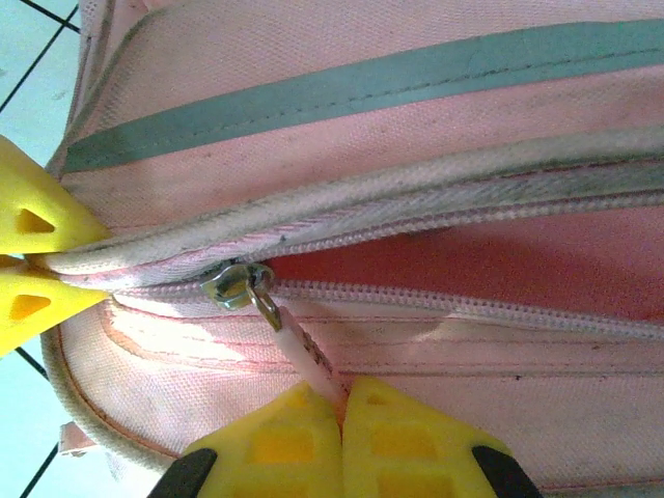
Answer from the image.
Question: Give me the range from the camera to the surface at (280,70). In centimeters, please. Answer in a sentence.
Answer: The depth of the surface at (280,70) is 9.9 cm.

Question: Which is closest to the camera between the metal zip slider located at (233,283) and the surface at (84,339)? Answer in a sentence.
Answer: Of the metal zip slider located at (233,283) and the surface at (84,339), the one in front from the camera's view is the metal zip slider located at (233,283).

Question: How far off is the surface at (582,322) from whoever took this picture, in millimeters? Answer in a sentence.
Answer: The surface at (582,322) is at a depth of 83 mm.

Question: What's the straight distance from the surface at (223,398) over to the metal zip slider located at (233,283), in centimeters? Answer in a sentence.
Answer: The surface at (223,398) and the metal zip slider located at (233,283) sit about 3.0 cm from each other.

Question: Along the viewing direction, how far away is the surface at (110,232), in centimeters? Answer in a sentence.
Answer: The surface at (110,232) lies at roughly 9.7 cm from the camera.

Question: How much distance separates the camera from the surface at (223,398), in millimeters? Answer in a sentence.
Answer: Along the camera's viewing axis, the surface at (223,398) is 93 mm out.

